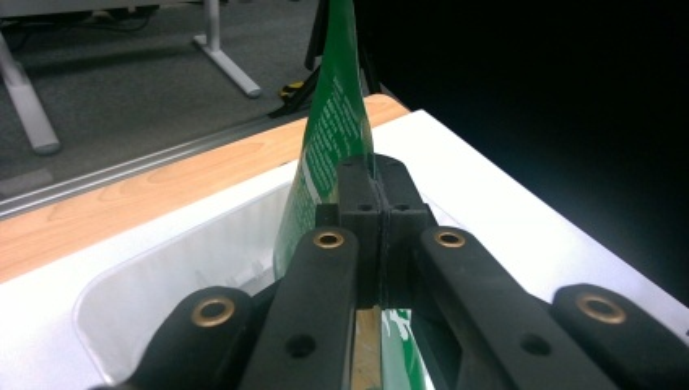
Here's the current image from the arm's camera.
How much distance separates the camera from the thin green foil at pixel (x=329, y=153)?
14.5 centimeters

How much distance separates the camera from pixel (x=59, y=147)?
115.6 centimeters

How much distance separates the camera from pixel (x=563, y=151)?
73.7 centimeters

